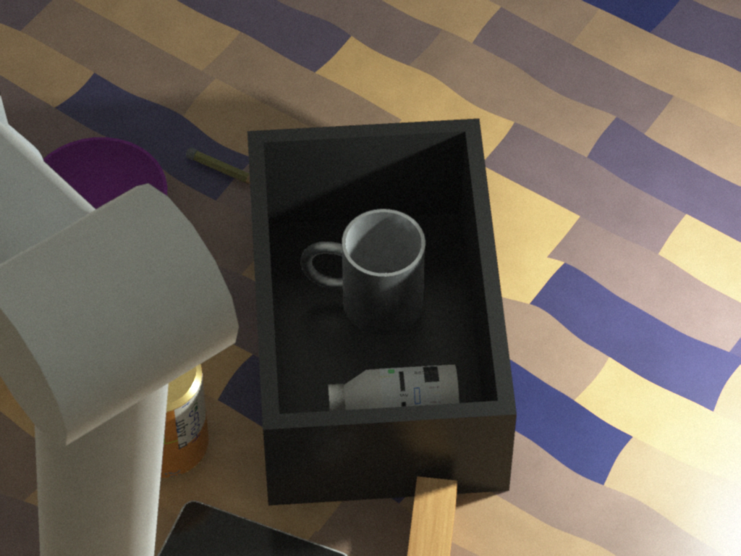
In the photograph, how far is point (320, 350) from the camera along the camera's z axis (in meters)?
2.02

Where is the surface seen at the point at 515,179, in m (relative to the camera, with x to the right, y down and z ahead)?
(0.132, -0.090, 2.128)

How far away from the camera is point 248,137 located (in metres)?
2.00

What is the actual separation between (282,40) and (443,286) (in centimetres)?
32.3

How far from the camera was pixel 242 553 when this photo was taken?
74.69 inches

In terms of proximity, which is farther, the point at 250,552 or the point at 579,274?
the point at 579,274

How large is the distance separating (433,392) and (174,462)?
8.69 inches

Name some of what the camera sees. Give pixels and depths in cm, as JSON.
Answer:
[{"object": "pencil", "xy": [218, 165], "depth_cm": 212.5}]

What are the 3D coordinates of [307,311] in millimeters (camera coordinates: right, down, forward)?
(-55, 29, 2040)

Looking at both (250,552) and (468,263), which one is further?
(468,263)

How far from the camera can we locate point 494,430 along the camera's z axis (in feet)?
6.10

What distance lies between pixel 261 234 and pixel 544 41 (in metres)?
0.42

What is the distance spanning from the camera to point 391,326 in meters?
2.02

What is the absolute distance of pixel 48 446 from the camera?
1.33 metres

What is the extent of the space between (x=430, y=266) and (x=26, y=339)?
92.4 centimetres

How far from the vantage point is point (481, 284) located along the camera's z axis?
6.352 feet

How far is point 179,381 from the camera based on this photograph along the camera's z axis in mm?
1872

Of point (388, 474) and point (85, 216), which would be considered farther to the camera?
point (388, 474)
